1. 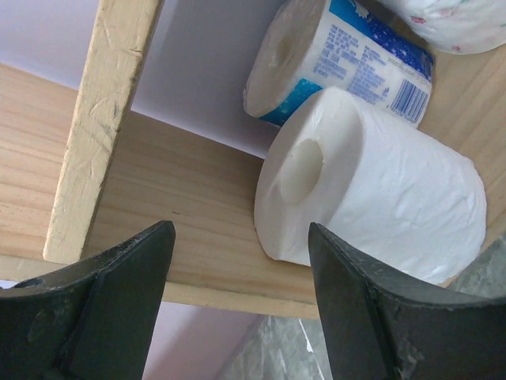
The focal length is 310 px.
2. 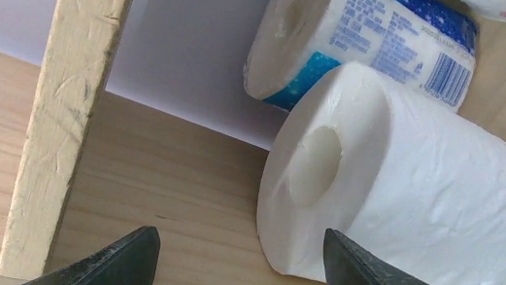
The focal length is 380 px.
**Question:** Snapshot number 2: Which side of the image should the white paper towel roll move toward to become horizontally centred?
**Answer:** left

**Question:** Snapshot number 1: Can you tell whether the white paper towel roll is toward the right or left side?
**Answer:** right

